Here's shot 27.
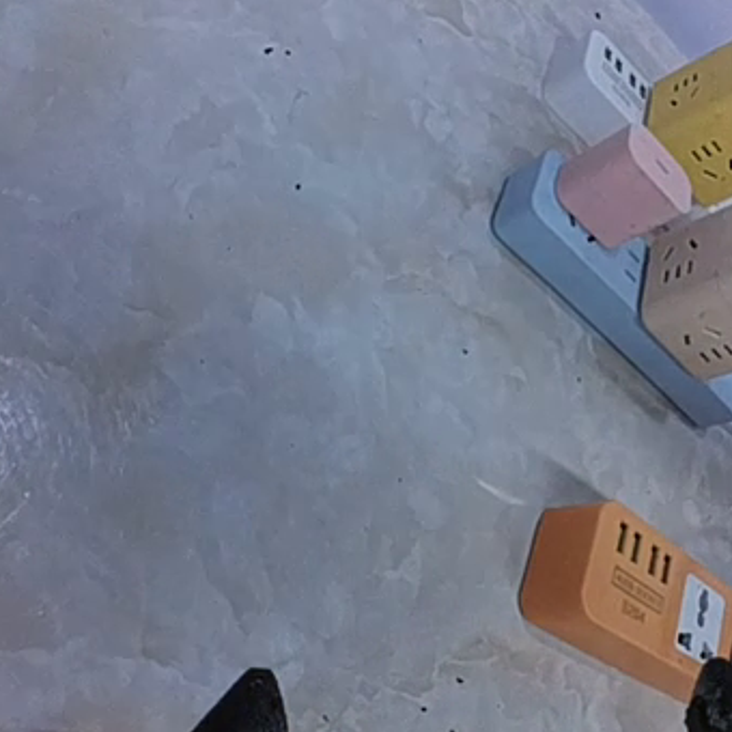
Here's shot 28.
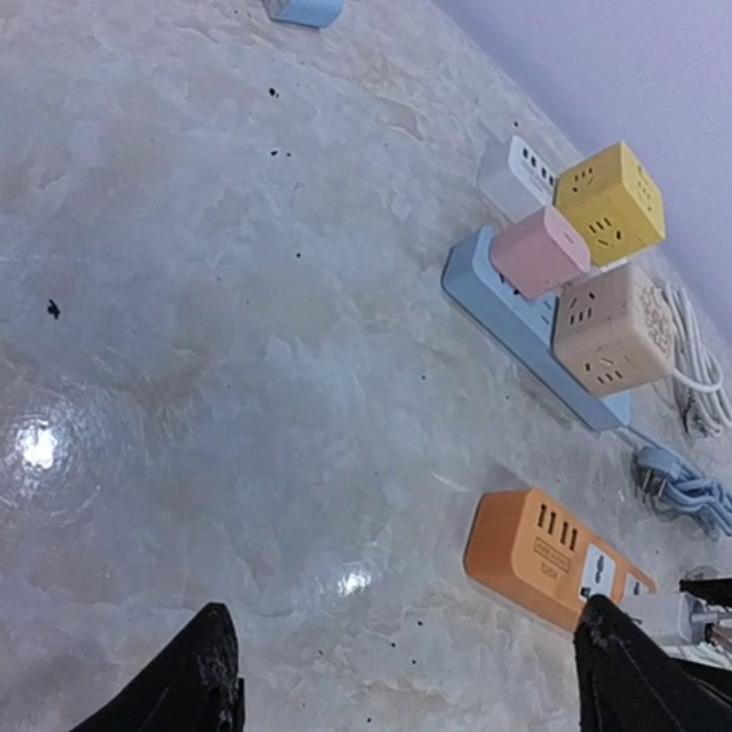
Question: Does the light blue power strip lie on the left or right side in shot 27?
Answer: Right.

